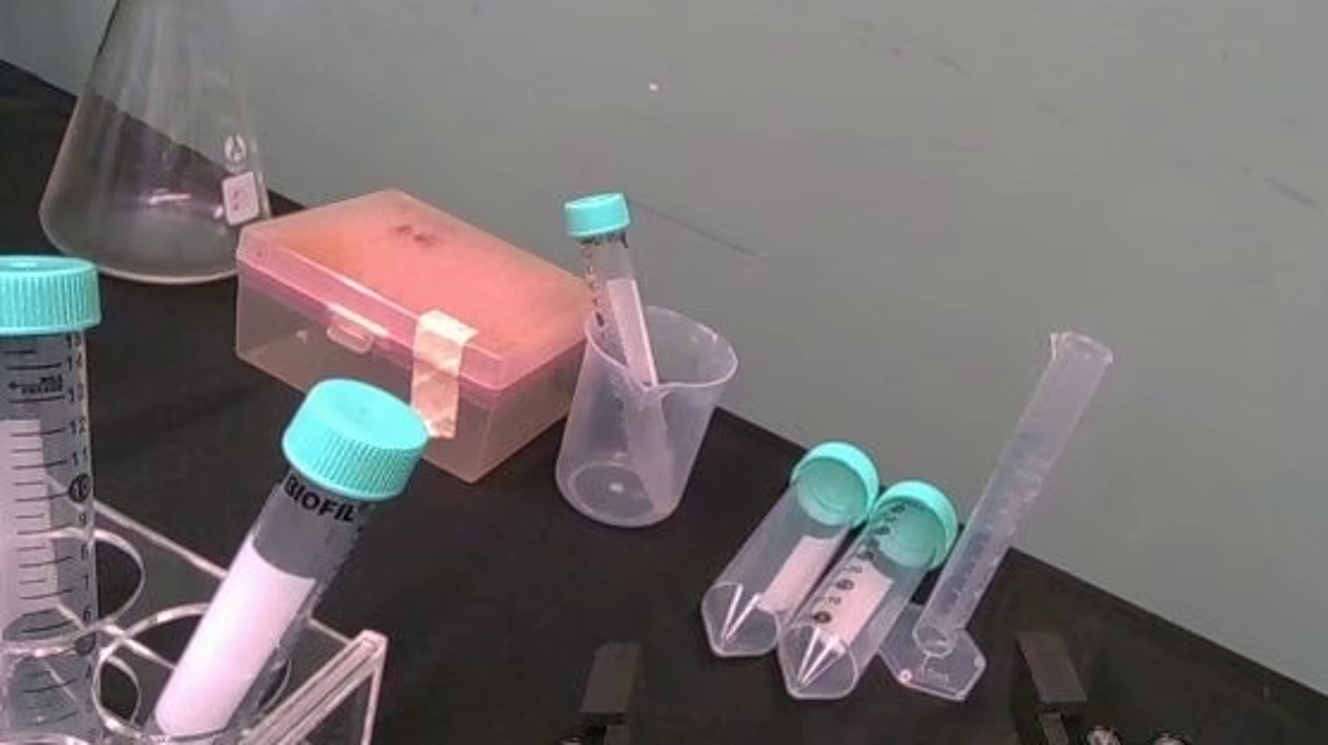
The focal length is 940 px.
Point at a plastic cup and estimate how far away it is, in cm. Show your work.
Position in the image: (641, 440)
Opposite edges: (589, 514), (675, 312)
Apparent size = √((675 − 589)² + (514 − 312)²) = 220 px
Real size ≈ 8.3 cm
Distance = focal length × real size / apparent size = 940 × 8.3 / 220 = 35.5 cm
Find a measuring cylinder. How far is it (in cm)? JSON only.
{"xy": [1018, 488], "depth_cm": 30.7}
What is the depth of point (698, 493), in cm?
38.3
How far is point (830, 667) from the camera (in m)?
0.31
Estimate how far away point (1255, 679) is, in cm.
39.0
